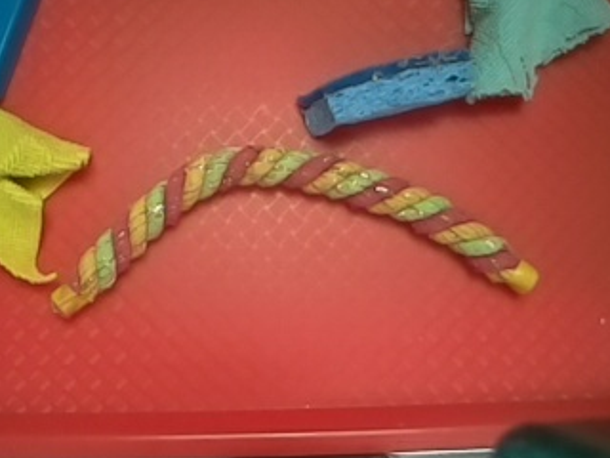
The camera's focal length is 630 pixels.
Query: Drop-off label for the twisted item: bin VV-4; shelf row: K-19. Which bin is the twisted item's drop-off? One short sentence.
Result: Its drop-off is bin VV-4.
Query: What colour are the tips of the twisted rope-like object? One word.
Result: Yellow
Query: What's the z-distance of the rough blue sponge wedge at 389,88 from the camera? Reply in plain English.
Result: Maybe 272 mm.
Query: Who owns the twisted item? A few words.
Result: Can't tell from the photo.
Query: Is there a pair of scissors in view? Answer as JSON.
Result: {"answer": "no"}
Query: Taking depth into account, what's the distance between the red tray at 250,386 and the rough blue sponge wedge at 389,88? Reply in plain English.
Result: Straight line: 140 mm.
